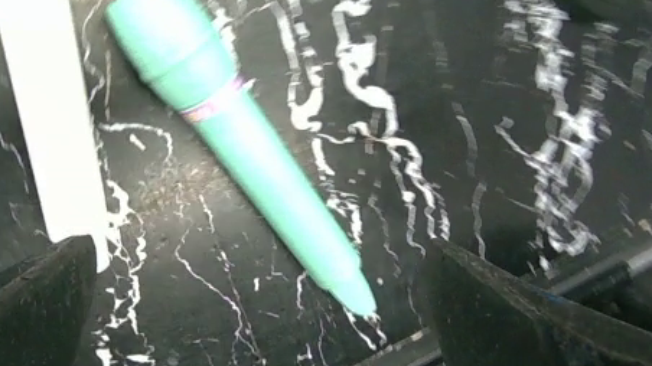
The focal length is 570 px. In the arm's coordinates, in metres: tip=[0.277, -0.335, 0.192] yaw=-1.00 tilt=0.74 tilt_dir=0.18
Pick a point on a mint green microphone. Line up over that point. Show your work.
Mint green microphone: at (166, 32)
Going straight down, the gripper lands at: (157, 156)
Gap right in the picture ≈ 0.000 m
Gap up in the picture ≈ 0.064 m
Picture right, in the arm's axes = (cos(yaw), sin(yaw)) = (cos(-1.00), sin(-1.00)) = (0.540, -0.841)
Picture up, in the arm's axes = (-sin(yaw), cos(yaw)) = (0.841, 0.540)
Move = gap right * picture right + gap up * picture up = 0.000 * (0.540, -0.841) + 0.064 * (0.841, 0.540) = (0.054, 0.035) m
New position = tip + move = (0.277, -0.335) + (0.054, 0.035) = (0.331, -0.300) m
Length of the move = sqrt(0.054^2 + 0.035^2) = 0.064 m
Lined up already (within 0.02 m)? 0.064 >= 0.02, so no
